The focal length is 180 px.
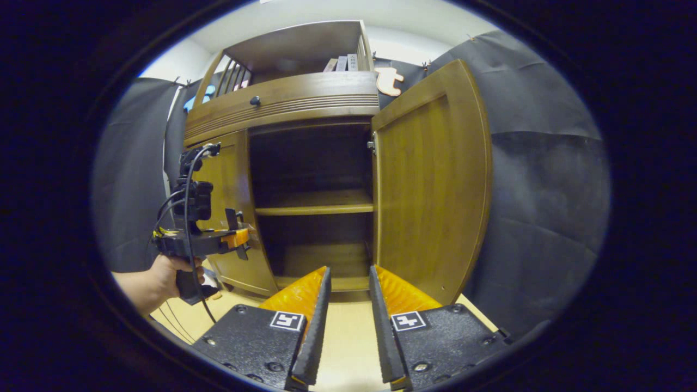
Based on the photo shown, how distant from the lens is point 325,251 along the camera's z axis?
0.718 metres

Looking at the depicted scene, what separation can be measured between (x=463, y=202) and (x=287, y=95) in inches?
16.29

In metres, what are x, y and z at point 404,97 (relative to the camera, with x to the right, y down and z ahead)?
(0.072, -0.152, 0.182)

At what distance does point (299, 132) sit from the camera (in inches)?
16.45

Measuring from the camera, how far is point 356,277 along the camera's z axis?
53.2 centimetres

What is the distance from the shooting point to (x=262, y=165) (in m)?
0.675

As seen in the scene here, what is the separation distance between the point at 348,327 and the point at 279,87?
0.762 metres

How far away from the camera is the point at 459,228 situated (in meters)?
0.128

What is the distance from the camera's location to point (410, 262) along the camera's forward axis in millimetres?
229

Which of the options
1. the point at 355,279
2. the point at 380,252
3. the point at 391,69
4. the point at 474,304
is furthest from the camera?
the point at 391,69

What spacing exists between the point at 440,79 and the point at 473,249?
17.3cm

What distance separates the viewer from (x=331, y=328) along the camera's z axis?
388 mm

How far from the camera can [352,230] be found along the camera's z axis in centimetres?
80.1

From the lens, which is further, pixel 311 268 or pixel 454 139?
pixel 311 268

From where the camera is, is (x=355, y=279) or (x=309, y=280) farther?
(x=355, y=279)

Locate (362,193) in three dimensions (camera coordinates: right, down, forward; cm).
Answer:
(4.4, -2.7, 58.3)

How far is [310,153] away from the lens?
2.214ft

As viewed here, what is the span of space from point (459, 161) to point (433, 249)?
0.109 m

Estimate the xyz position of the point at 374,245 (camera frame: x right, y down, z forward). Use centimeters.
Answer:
(6.4, 13.0, 42.3)

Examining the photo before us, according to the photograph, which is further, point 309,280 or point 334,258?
point 334,258

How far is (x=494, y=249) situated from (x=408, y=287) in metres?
0.822

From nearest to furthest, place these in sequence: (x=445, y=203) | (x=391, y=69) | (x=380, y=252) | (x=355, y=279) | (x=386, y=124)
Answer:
(x=445, y=203), (x=386, y=124), (x=380, y=252), (x=355, y=279), (x=391, y=69)

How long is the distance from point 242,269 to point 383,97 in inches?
46.29
